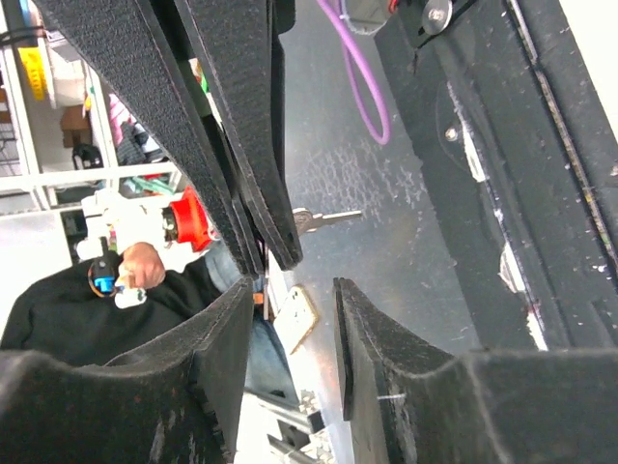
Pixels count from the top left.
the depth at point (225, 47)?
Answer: 7.7 cm
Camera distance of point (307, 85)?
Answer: 50.6 cm
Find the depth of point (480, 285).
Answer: 34.2 cm
